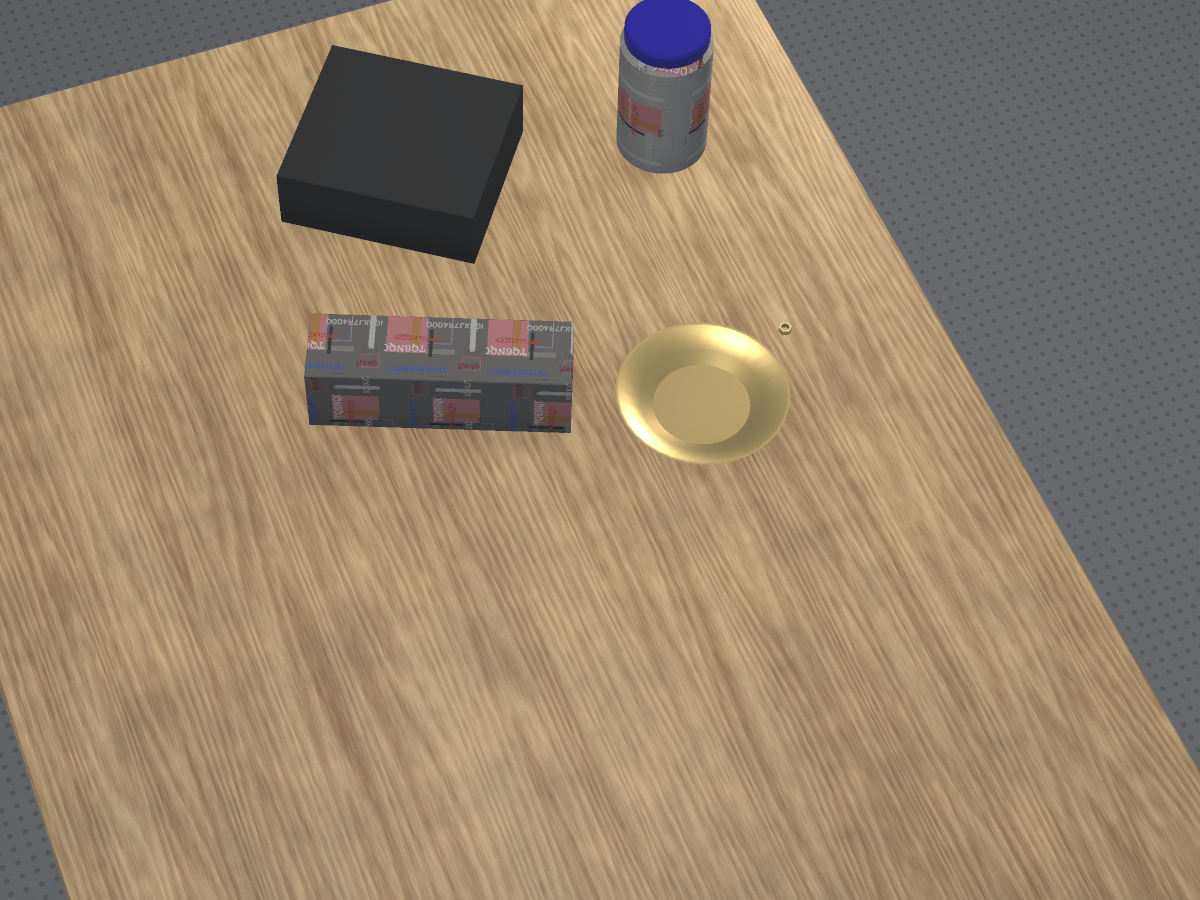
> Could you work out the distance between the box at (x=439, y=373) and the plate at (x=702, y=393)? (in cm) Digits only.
22
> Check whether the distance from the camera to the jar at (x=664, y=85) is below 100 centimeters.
no
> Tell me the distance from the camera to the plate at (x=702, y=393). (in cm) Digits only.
237
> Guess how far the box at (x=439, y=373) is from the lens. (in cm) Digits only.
230
